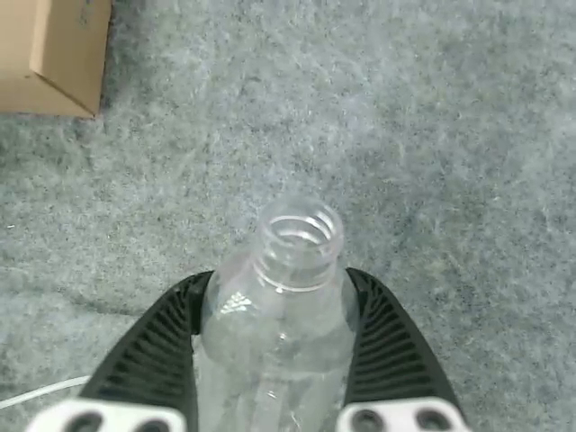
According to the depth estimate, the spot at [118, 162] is 8 inches from the camera.
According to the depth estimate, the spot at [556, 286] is 8 inches from the camera.
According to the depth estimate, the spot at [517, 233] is 8 inches from the camera.
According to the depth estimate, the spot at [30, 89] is 6 inches from the camera.
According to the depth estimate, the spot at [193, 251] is 8 inches from the camera.
